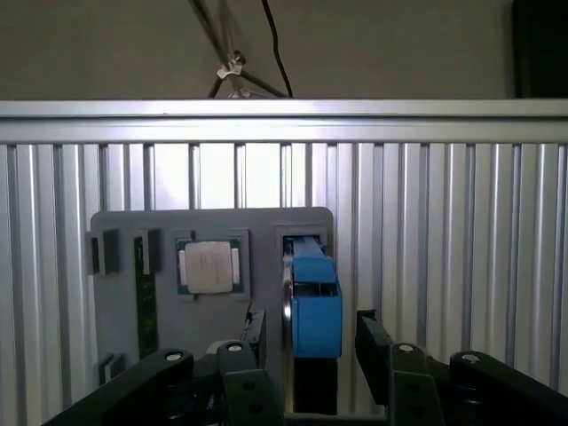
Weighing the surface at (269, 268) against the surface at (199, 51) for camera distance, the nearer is the surface at (269, 268).
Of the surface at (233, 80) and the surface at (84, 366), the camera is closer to the surface at (84, 366).
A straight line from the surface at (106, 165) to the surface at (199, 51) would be 0.901 m long.
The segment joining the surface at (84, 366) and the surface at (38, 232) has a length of 0.126 m.
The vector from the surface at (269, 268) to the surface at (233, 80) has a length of 0.740 m.
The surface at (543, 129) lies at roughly 0.298 m from the camera.
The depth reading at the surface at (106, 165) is 0.303 m.
